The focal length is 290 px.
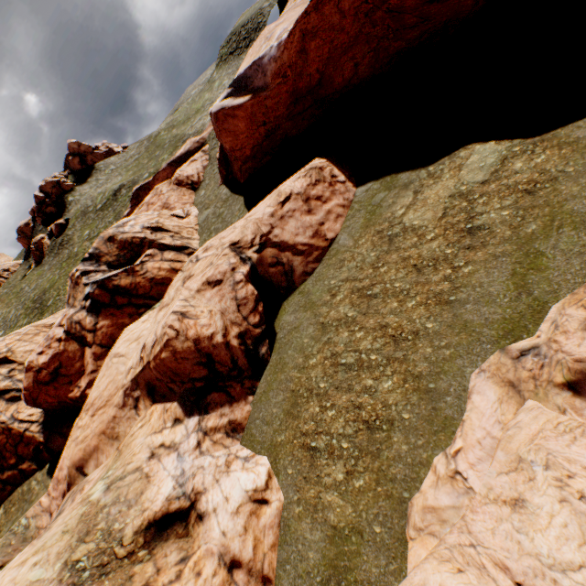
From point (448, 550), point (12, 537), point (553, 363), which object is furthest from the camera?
point (12, 537)

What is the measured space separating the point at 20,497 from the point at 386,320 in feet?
87.9

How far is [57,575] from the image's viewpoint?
26.2 ft

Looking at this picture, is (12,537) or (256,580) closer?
(256,580)

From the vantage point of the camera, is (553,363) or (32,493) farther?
(32,493)

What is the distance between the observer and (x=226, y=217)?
24391 millimetres

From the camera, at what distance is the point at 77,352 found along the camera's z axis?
2030cm

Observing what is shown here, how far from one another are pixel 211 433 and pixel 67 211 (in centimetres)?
6845

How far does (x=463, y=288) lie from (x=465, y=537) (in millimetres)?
6704

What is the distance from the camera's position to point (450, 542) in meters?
5.77

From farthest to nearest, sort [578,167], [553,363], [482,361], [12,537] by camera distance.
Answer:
[12,537], [578,167], [482,361], [553,363]

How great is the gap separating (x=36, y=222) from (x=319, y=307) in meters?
80.0

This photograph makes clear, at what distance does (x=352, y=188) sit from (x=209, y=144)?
27490 mm

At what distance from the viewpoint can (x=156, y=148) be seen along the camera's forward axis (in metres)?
53.5

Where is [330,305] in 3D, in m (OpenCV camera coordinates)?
(1.61, 0.54, 12.74)

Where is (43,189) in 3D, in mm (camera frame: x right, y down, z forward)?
(-51839, -21401, 60875)

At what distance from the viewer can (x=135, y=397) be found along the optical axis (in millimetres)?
14141

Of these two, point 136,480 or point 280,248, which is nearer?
point 136,480

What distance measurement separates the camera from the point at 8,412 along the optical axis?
21734 mm

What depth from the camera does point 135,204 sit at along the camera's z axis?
3925cm

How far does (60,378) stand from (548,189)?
28011 millimetres

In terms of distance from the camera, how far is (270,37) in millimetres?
18781

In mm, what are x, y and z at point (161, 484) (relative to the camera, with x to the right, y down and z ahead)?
(-4610, 6731, 10281)
